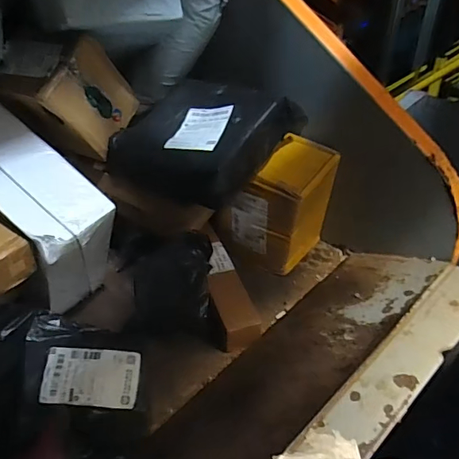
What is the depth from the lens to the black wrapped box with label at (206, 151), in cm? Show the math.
Edges: (107, 167), (306, 117)
True size parallel to the image plane ≈ 34.2 cm
Size in the image = sqrt((306 - 107)^2 + (167 - 117)^2) = 205 px
Focal length ≈ 460 px
Distance = focal length * true size / size in the image = 460 * 34.2 / 205 = 76.7 cm
